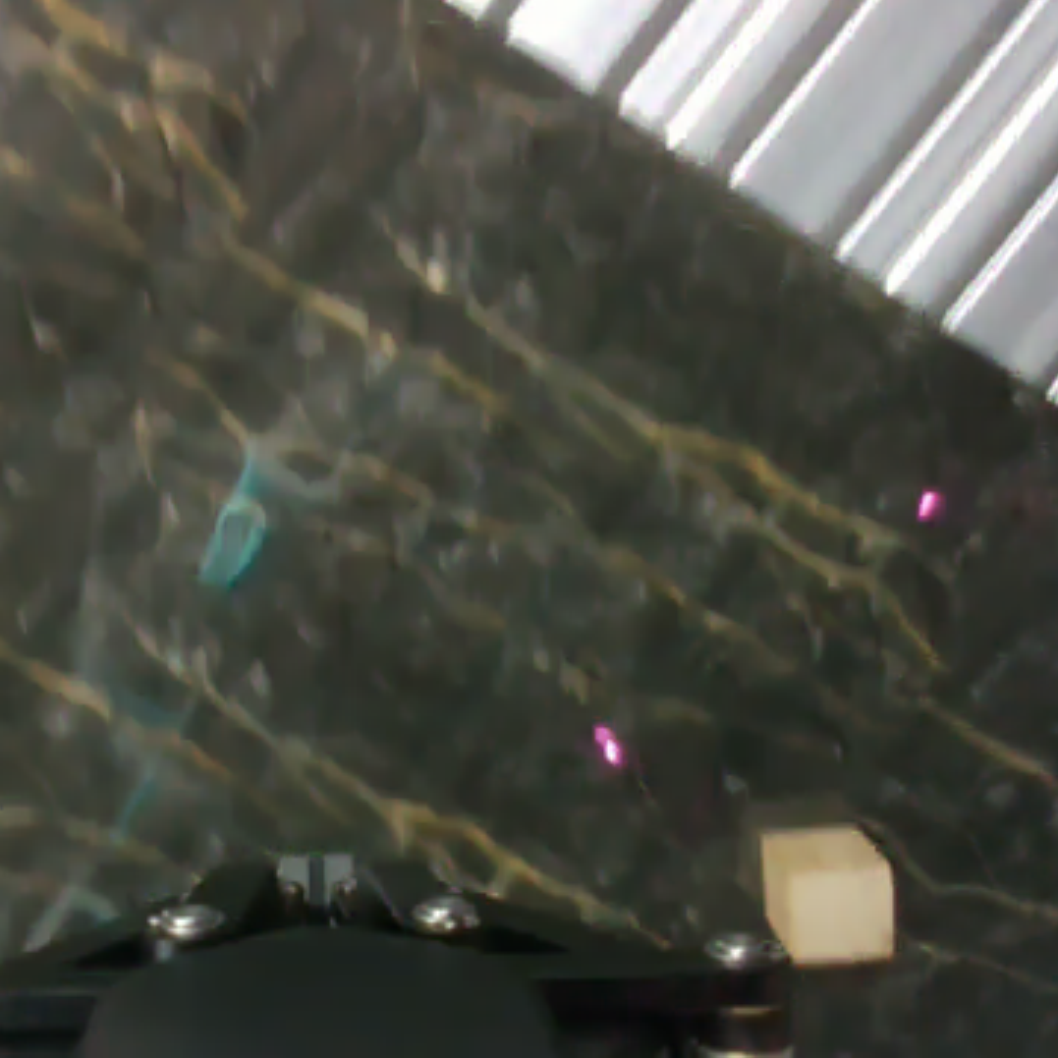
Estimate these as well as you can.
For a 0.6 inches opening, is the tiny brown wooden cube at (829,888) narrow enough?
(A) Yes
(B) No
B

